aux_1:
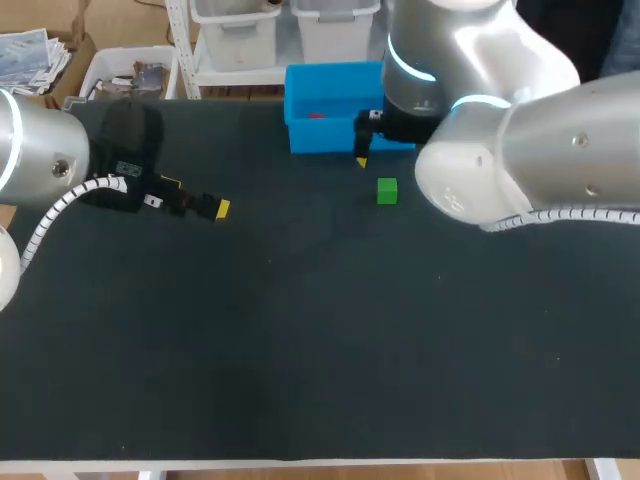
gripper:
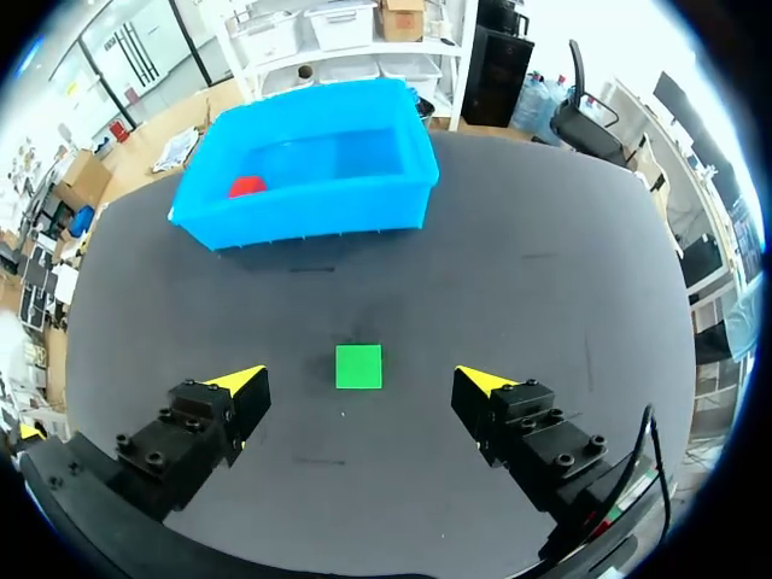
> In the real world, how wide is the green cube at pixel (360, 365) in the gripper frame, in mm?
About 31 millimeters
